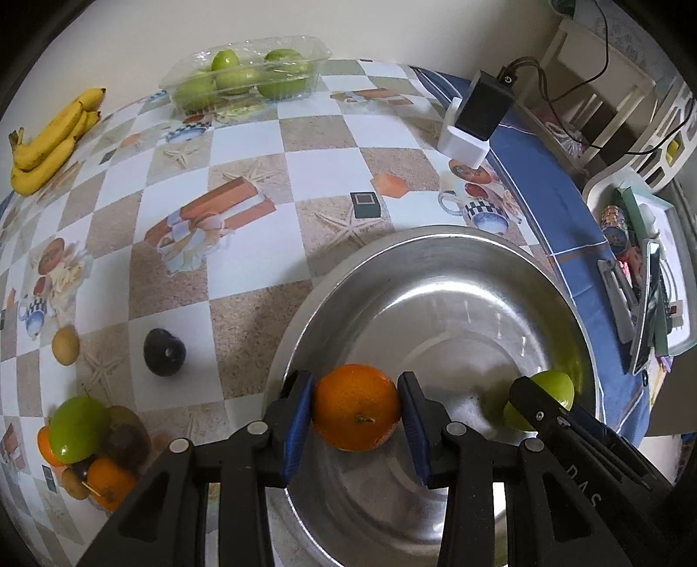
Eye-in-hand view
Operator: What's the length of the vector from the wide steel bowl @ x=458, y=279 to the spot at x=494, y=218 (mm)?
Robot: 95
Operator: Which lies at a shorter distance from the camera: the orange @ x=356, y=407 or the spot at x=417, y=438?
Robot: spot at x=417, y=438
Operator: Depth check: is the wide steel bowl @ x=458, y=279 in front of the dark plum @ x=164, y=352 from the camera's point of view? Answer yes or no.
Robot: no
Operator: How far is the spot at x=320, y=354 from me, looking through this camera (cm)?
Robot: 13.8
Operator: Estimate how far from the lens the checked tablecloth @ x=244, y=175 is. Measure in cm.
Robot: 18.5
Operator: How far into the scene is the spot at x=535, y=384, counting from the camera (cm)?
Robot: 12.8
